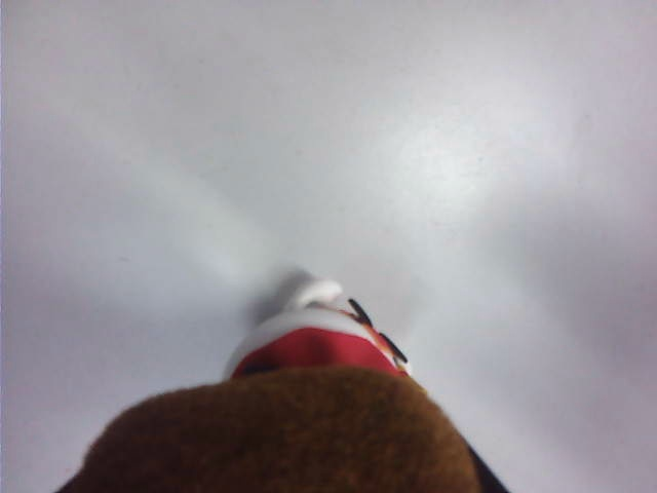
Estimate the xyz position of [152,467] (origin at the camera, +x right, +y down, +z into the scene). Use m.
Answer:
(-0.025, 0.030, 0.063)

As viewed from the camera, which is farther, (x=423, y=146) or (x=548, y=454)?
(x=548, y=454)

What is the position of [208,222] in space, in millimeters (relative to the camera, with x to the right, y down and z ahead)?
(-43, -8, 155)

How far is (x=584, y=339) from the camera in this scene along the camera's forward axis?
179mm

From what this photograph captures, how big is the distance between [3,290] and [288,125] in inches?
4.19

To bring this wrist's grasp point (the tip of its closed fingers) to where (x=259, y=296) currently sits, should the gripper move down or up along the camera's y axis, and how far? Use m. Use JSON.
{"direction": "up", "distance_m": 0.021}

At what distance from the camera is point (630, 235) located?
0.574 feet

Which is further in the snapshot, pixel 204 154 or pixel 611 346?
pixel 611 346

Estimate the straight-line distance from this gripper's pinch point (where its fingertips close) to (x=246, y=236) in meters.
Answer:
0.08

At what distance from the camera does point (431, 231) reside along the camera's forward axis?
0.17 meters

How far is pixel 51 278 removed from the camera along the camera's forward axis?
0.15 m

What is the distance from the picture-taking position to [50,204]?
14.9 centimetres

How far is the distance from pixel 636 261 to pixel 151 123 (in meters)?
0.18

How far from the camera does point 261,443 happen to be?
6.6 cm

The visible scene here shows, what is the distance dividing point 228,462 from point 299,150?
0.11m

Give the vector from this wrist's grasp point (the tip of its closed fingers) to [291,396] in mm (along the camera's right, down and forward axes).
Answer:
(2, -14, -21)

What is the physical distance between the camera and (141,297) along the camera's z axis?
0.16 metres

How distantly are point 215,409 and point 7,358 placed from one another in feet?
0.40

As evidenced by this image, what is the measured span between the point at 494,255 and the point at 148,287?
0.398ft

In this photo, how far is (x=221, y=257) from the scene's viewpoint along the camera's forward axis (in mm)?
158

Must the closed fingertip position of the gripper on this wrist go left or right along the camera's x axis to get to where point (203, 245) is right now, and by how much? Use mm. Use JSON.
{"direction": "left", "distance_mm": 36}

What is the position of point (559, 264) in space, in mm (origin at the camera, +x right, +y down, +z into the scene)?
(82, 6, 173)

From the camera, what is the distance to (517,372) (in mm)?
177

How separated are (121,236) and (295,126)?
0.220 ft

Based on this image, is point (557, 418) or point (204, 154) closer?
point (204, 154)
